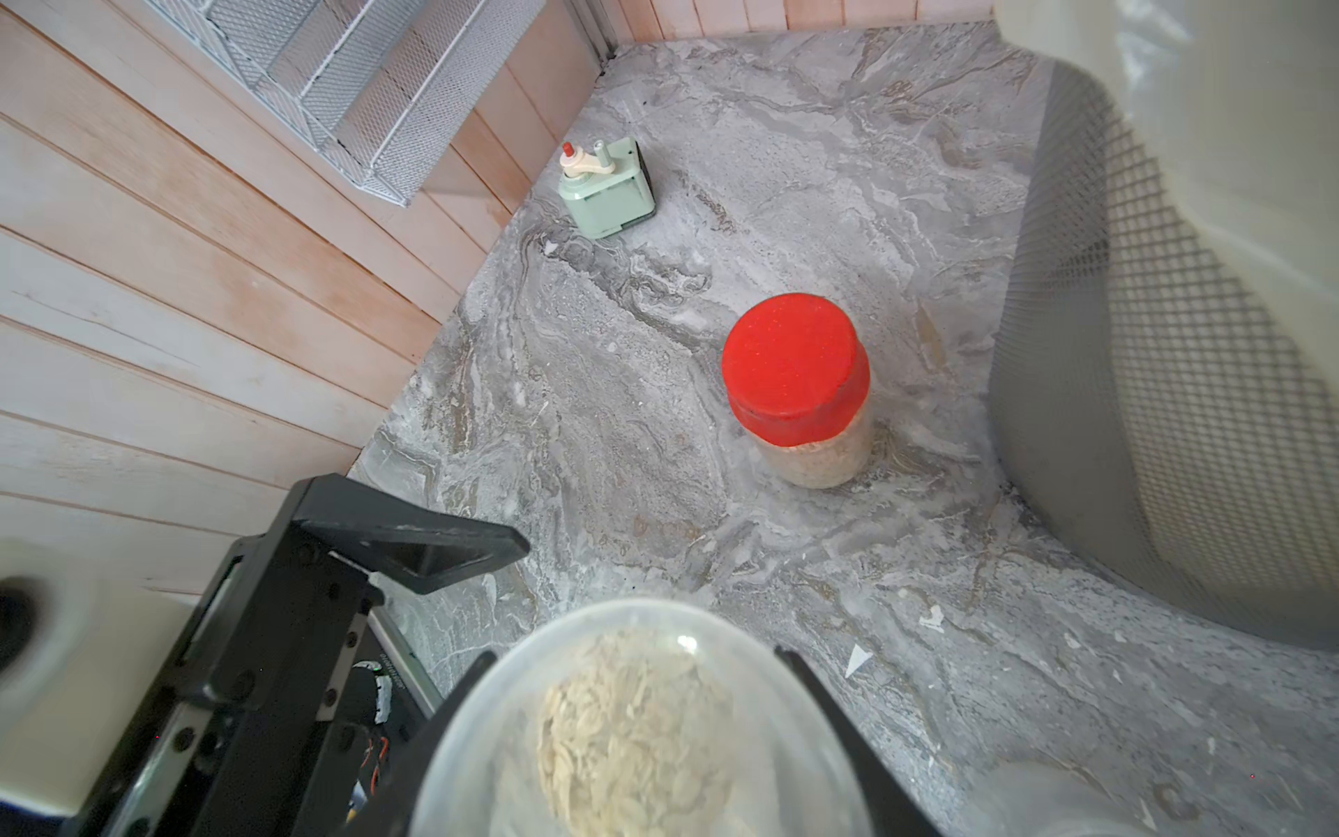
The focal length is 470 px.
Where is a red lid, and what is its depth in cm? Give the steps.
Pixel: (792, 364)
Opposite edges: (781, 296), (810, 442)
Apparent size = sqrt((810 - 781)**2 + (442 - 296)**2) = 149 px
Real size ~ 7.0 cm
Distance = focal length * real size / apparent size = 470 * 7.0 / 149 = 22.1 cm
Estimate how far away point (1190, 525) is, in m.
0.182
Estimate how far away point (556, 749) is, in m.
0.073
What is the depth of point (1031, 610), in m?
0.254
